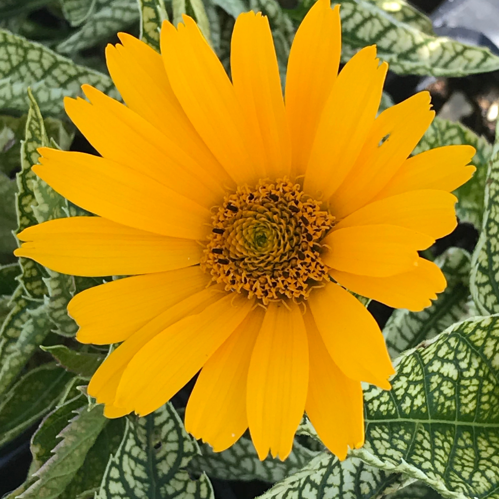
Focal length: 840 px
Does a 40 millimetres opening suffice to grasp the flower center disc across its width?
Yes
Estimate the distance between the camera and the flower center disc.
132 millimetres
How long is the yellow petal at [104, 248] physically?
26 millimetres
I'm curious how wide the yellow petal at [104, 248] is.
8 millimetres
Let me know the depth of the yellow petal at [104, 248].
122 millimetres
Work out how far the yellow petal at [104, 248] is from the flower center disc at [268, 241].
26 millimetres
